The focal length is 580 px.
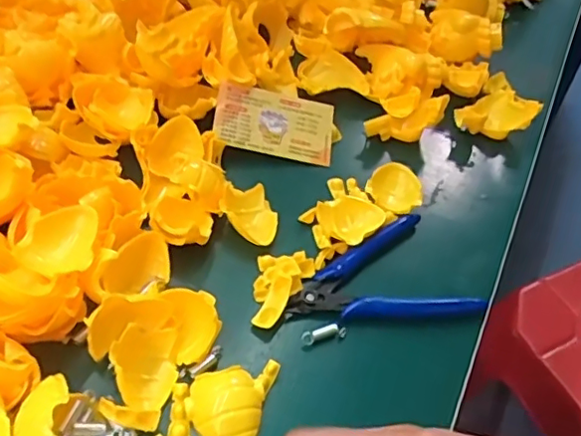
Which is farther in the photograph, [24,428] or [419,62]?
[419,62]

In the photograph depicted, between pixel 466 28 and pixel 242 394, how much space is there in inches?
14.90

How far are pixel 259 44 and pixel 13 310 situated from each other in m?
0.291

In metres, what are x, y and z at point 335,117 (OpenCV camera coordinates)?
(0.036, -0.079, 0.457)

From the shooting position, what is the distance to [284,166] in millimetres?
424

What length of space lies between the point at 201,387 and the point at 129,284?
82 millimetres

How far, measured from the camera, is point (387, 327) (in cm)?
34.4

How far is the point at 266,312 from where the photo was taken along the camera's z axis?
335mm

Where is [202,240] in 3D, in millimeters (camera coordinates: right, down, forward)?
(-53, 14, 350)

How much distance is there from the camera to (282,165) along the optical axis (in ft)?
1.391

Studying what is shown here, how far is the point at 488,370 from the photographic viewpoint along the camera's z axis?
27.73 inches

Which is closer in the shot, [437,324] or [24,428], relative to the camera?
[24,428]

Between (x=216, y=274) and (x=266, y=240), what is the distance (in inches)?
1.53

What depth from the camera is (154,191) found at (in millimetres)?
380

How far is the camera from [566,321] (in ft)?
2.192

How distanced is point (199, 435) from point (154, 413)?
2.5 cm

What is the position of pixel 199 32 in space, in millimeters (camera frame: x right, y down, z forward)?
(-69, -142, 442)

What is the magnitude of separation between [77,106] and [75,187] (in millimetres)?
77

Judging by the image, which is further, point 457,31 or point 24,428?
point 457,31

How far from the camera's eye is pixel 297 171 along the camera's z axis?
1.394 ft

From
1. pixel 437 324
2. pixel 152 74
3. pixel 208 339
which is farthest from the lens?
pixel 152 74

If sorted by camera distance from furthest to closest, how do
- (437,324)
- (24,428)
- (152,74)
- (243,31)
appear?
(243,31) > (152,74) > (437,324) > (24,428)

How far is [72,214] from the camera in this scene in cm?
32.1
